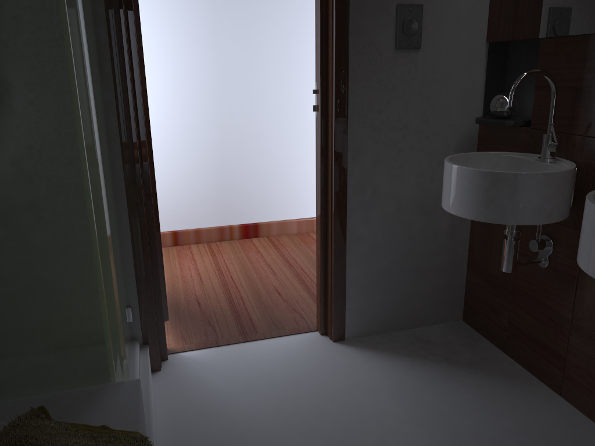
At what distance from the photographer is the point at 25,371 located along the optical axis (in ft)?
3.95

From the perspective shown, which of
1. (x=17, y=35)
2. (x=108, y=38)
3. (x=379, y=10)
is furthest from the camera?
(x=379, y=10)

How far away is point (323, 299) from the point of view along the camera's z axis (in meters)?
2.33

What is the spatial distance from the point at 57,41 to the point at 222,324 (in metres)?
1.68

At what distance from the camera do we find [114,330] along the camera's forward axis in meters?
1.24

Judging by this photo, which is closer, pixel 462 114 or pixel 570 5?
pixel 570 5

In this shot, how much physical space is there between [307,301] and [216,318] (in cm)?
48

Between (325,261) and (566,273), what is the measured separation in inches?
37.3

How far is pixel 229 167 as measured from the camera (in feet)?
11.7

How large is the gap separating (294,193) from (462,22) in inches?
75.3

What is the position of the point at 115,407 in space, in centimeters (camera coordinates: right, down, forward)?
(-41, 42, 117)

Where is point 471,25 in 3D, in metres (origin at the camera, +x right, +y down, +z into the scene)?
(0.70, -0.80, 2.09)

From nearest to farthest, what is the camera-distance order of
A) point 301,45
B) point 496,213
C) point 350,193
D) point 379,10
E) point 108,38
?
point 496,213 < point 108,38 < point 379,10 < point 350,193 < point 301,45

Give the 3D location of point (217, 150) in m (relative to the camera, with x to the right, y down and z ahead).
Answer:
(-0.55, -0.49, 3.52)

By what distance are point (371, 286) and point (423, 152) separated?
2.06ft

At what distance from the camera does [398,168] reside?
217 cm

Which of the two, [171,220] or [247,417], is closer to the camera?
[247,417]

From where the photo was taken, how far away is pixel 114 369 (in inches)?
49.8

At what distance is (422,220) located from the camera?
2272 millimetres

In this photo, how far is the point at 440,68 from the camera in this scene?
210cm

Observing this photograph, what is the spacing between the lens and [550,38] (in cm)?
179

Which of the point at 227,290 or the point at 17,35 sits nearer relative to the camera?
the point at 17,35

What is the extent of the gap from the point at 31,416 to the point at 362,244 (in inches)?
57.4
